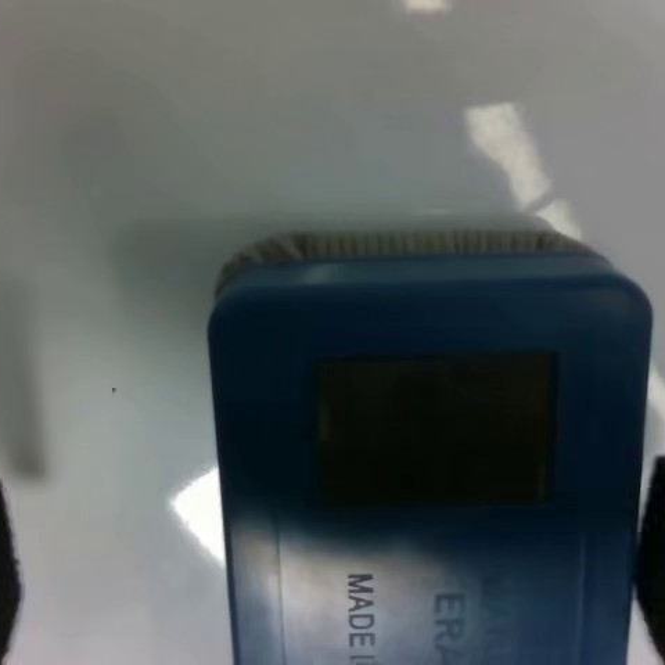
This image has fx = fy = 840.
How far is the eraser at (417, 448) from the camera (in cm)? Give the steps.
Actual size ≈ 5.4 cm
Edges: (218, 448), (642, 448)
Size in the image = 642 − 218 = 424 px
Distance = focal length × actual size / size in the image = 840 × 5.4 / 424 = 10.7 cm
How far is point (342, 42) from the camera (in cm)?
11.7
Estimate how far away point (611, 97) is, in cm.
12.2
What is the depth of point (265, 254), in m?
0.12
